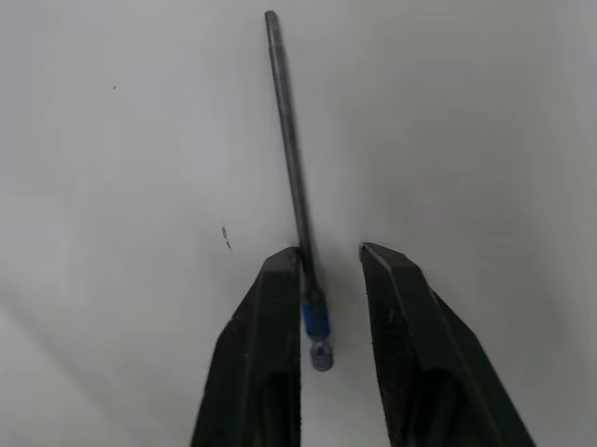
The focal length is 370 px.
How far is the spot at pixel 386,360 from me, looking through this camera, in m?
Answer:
Somewhere near 0.074 metres.
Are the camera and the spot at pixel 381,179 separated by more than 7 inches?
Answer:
No.
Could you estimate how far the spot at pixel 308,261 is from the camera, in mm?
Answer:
101 millimetres or so.
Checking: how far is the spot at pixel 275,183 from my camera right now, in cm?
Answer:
It's 9.7 centimetres away.
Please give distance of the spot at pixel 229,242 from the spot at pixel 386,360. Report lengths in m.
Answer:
Looks like 0.052 metres.
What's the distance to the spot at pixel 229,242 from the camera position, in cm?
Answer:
I'd say 10.3 centimetres.
